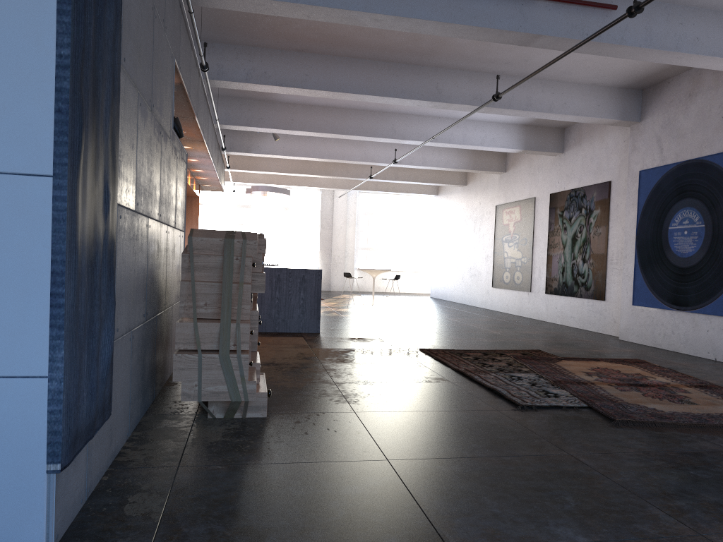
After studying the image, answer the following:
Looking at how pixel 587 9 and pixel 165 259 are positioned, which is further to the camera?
pixel 587 9

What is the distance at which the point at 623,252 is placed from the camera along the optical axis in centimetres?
1016

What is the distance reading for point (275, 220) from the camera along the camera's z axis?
22702 mm

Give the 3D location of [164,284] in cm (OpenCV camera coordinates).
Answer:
(-180, 0, 502)

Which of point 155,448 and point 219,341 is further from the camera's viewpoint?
point 219,341

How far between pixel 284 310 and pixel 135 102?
594 cm

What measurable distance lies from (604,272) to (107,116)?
32.2 feet

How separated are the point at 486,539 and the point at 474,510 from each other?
0.95 ft

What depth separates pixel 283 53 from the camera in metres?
8.61

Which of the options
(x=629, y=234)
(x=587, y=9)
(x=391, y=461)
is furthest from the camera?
(x=629, y=234)

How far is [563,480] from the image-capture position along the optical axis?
322 cm

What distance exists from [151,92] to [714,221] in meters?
7.13

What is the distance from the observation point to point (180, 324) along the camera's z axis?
3.99 metres

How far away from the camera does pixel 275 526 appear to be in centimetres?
253

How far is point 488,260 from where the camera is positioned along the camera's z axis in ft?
54.2

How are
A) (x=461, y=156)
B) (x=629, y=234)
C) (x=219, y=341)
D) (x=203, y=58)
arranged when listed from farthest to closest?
(x=461, y=156) > (x=629, y=234) > (x=203, y=58) > (x=219, y=341)

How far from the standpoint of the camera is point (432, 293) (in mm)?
21397

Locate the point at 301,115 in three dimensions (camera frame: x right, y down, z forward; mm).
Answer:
(-1595, -3124, 11533)

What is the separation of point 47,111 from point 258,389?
2.60 metres

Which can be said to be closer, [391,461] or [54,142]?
[54,142]

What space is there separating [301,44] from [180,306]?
211 inches

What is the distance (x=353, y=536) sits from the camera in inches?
97.5

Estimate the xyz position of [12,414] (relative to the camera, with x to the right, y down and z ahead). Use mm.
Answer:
(-1305, 452, 2172)
